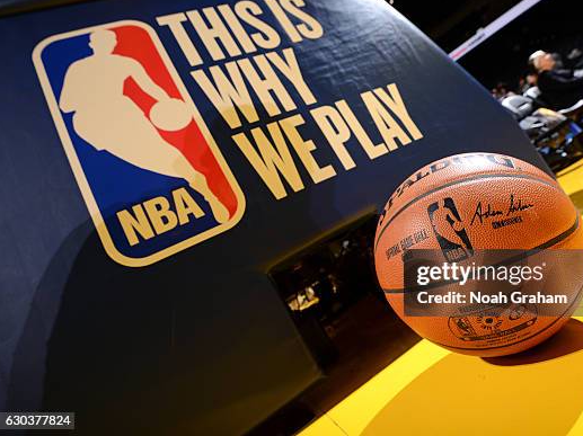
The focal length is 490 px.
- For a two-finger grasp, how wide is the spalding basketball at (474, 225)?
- Width-wise, the spalding basketball at (474, 225) comes in at 23.5 cm.
